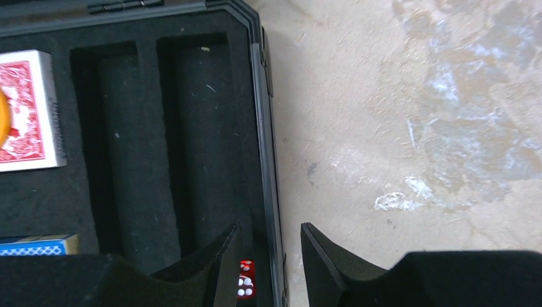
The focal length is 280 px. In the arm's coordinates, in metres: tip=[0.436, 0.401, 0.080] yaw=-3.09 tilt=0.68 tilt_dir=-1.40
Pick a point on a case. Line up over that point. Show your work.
Case: at (162, 64)
Going straight down, the gripper lands at: (273, 219)
Gap right in the image ≈ -0.063 m
Gap up in the image ≈ 0.087 m
Image right, in the arm's axes = (cos(yaw), sin(yaw)) = (cos(-3.09), sin(-3.09)) = (-0.999, -0.052)
Image up, in the arm's axes = (-sin(yaw), cos(yaw)) = (0.052, -0.999)
Move = gap right * image right + gap up * image up = -0.063 * (-0.999, -0.052) + 0.087 * (0.052, -0.999) = (0.067, -0.084) m
Target = tip + move = (0.436, 0.401) + (0.067, -0.084) = (0.503, 0.317) m
Length of the move = sqrt(0.067^2 + (-0.084)^2) = 0.107 m
Already lined up (within 0.02 m)? 0.107 >= 0.02, so no
